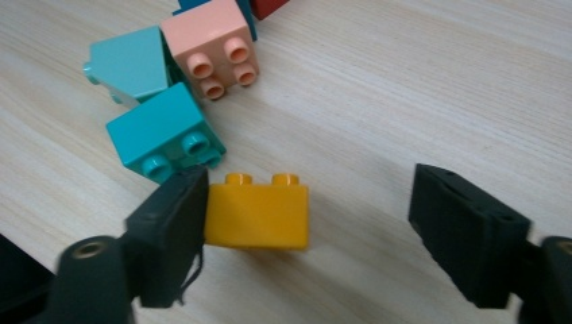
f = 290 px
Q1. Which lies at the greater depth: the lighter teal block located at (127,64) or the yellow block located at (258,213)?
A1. the lighter teal block

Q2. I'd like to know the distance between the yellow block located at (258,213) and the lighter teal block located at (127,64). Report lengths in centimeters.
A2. around 8cm

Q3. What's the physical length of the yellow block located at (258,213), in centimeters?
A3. around 3cm

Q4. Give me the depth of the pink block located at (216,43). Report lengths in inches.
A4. around 4in

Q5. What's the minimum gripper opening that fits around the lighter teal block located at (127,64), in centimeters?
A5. around 3cm

